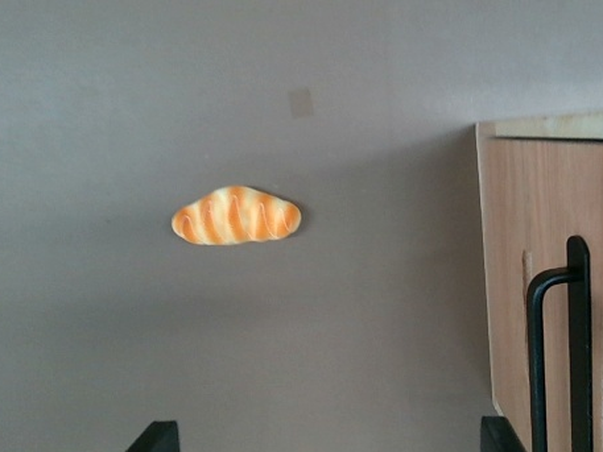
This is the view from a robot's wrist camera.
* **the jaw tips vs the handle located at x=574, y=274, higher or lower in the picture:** lower
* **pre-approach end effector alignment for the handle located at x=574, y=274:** 14.2 cm to the right, 0.5 cm up
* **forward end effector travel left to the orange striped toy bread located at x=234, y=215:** 38.1 cm
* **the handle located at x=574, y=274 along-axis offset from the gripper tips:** 15.3 cm
